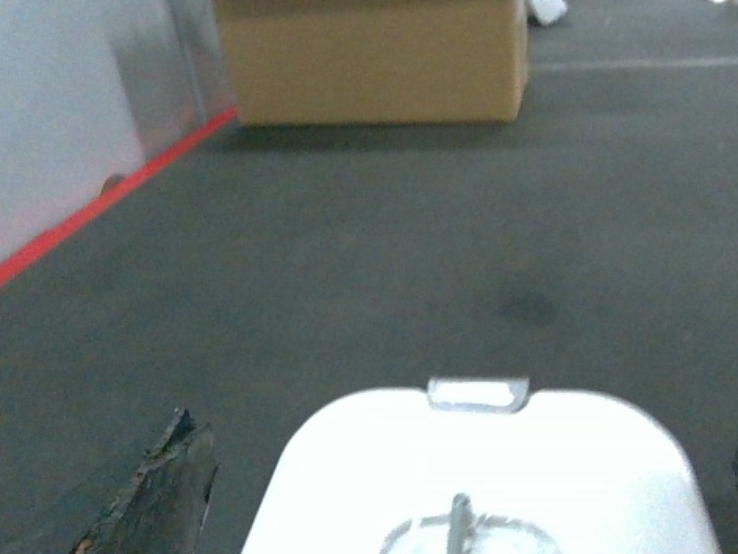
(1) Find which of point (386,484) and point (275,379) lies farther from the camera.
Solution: Point (275,379).
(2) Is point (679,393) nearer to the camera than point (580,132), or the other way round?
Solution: Point (679,393).
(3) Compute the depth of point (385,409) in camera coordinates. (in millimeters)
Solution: ~413mm.
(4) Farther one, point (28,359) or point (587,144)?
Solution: Point (587,144).
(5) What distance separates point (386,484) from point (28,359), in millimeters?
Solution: ~352mm.
